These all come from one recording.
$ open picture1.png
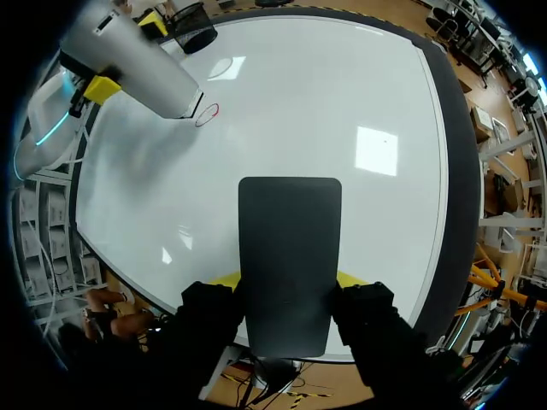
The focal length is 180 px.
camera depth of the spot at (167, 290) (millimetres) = 214
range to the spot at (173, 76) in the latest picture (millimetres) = 110
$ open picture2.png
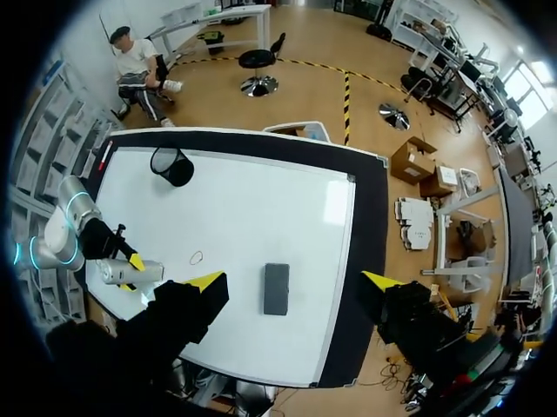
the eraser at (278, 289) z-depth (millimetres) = 344
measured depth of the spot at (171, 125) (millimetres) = 1320
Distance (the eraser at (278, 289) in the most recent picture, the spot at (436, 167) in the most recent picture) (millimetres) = 1451
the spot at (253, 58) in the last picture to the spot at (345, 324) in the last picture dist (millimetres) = 1827
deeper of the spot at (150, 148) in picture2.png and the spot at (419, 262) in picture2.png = spot at (419, 262) in picture2.png
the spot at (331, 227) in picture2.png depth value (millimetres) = 417
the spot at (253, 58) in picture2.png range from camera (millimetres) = 1160
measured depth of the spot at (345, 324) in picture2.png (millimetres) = 359
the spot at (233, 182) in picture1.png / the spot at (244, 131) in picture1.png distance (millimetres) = 66
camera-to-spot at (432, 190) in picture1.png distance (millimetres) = 173
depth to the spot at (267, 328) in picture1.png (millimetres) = 85
